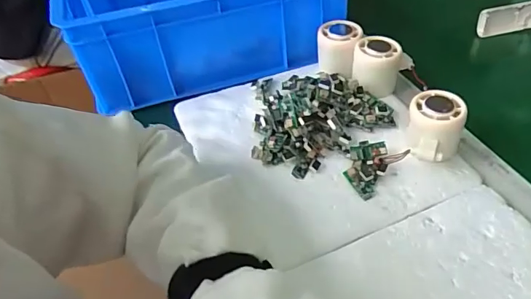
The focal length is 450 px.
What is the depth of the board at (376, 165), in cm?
45.6
